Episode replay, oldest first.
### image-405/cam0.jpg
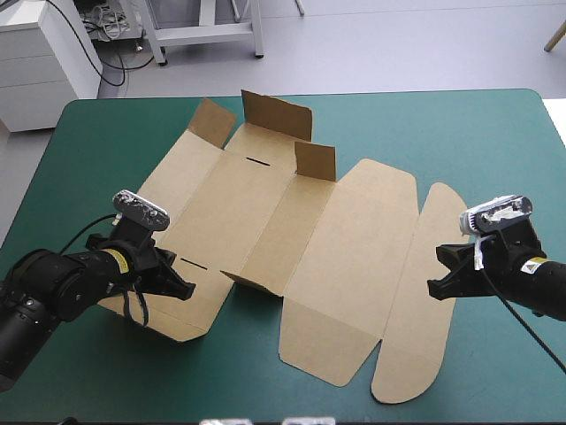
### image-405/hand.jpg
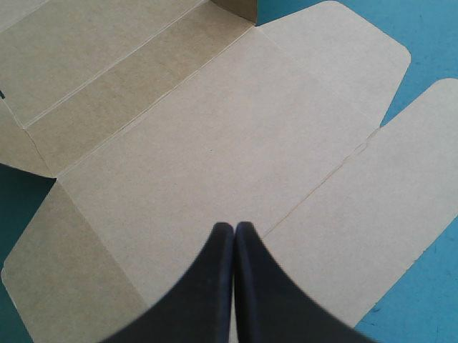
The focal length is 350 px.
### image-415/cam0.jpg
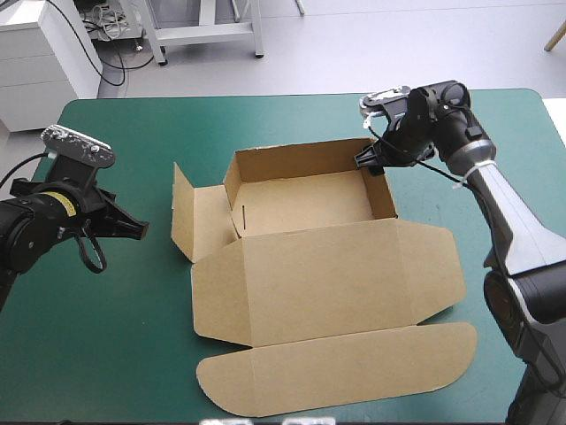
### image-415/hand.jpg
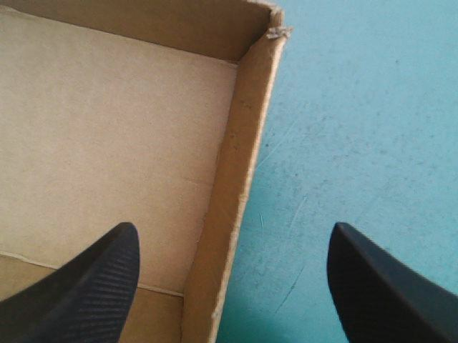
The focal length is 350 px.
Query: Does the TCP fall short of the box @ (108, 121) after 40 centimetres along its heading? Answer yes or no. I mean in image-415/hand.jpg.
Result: No.
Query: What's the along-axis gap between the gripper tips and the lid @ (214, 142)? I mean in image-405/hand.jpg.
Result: 24.3 centimetres.
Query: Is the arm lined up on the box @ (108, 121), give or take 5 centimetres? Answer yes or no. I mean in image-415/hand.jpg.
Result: No.
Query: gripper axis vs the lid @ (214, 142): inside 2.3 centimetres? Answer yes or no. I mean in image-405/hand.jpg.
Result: No.
